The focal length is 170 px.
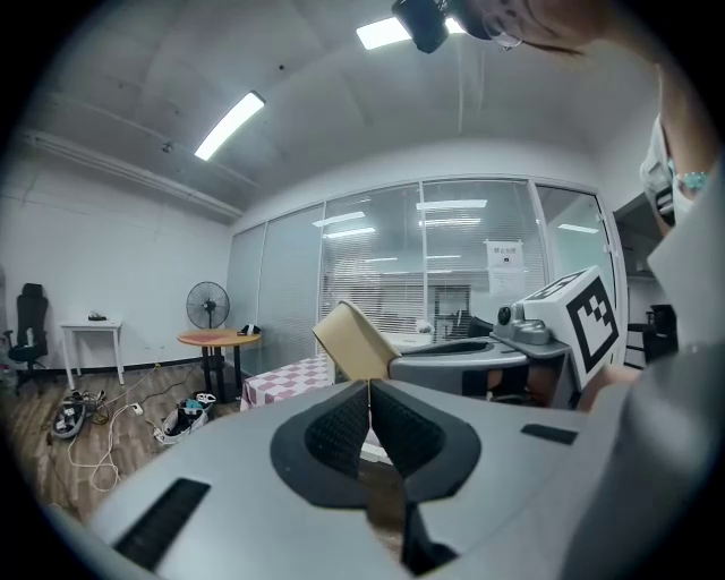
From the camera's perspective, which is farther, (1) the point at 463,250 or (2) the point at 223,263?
(2) the point at 223,263

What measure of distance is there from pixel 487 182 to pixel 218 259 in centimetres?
410.9

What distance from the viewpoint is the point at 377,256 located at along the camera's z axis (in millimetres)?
1578

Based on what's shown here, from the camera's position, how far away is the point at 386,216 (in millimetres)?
1573

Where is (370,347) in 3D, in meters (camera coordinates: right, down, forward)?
(0.006, 0.047, 0.140)

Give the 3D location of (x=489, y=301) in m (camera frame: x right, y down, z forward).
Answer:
(0.983, 0.079, 1.163)

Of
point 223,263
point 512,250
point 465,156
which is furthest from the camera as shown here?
point 223,263

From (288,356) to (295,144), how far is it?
10.247 feet

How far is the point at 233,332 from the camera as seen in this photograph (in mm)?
1888

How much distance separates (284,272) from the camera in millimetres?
2067

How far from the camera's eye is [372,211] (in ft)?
5.38

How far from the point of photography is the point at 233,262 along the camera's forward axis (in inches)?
104.37

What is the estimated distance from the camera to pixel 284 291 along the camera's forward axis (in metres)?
2.04

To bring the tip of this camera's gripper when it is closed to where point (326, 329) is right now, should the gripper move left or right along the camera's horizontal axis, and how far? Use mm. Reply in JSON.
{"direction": "left", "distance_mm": 41}

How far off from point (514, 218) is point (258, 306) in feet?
10.26

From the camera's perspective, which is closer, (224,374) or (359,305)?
(359,305)

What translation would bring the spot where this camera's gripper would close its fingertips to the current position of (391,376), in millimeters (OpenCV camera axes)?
(14, 16, 21)

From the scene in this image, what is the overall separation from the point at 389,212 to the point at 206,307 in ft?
10.39

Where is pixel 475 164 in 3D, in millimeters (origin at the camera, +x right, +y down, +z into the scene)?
(1067, -1224, 1249)

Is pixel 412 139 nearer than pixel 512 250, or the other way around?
pixel 512 250

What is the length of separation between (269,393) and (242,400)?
22.8 centimetres

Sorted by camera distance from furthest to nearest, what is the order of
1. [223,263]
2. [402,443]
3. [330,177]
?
[223,263], [330,177], [402,443]

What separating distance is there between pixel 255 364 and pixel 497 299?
305.9cm

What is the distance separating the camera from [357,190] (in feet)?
5.63

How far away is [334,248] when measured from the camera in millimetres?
1782

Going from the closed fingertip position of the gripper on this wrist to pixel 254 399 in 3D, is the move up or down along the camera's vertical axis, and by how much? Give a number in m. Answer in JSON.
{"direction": "down", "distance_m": 0.468}

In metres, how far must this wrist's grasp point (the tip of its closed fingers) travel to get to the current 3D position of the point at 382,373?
0.03
